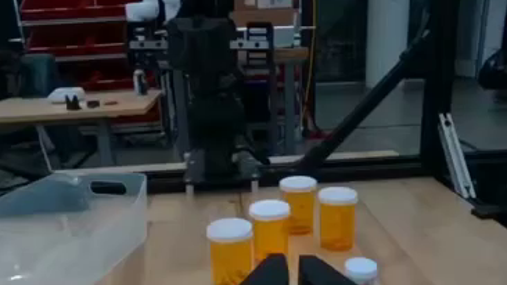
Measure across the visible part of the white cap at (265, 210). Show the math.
Actual size ≈ 4.3 cm
Edges: (250, 210), (290, 210)
Size in the image = 290 − 250 = 40 px
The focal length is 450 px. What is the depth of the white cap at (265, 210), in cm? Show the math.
Distance = focal length × actual size / size in the image = 450 × 4.3 / 40 = 48.4 cm
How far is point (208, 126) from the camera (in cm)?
72.3
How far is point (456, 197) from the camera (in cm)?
68.3
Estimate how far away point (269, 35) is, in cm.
58.6
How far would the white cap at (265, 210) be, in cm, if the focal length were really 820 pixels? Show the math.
Distance = focal length × actual size / size in the image = 820 × 4.3 / 40 = 88.2 cm
